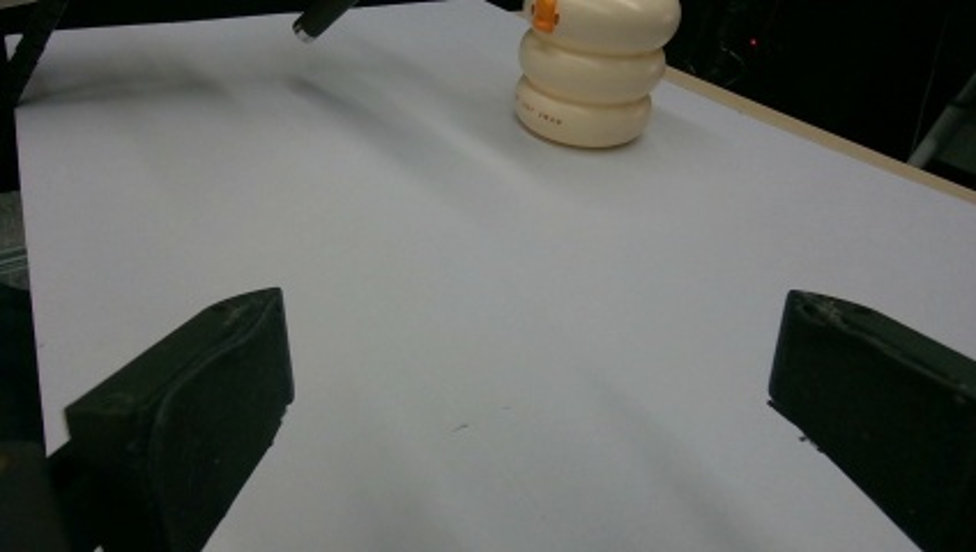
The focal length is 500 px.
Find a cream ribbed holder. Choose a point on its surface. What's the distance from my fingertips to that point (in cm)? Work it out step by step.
Where the fingertips would meet: pixel (526, 304), depth ≈ 11.2 cm
Cream ribbed holder: pixel (590, 54), depth ≈ 31.6 cm
Forward = object depth - fingertip depth = 31.6 - 11.2 = 20.4 cm
Right of the fingertips ≈ 5.7 cm
Down from the fingertips ≈ -14.7 cm
Straight-line distance = sqrt(forward^2 + right^2 + down^2) = sqrt(20.4^2 + 5.7^2 + (-14.7)^2) = 25.8 cm
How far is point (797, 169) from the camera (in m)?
0.366
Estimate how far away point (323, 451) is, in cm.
17.2
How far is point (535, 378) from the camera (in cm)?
20.4
